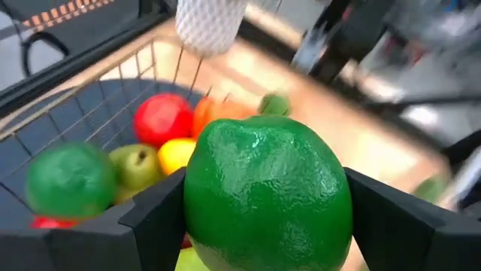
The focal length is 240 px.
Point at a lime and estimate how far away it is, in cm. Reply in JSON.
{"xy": [267, 192], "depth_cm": 7.3}
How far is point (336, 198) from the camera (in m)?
0.078
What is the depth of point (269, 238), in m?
0.073
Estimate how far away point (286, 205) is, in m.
0.073
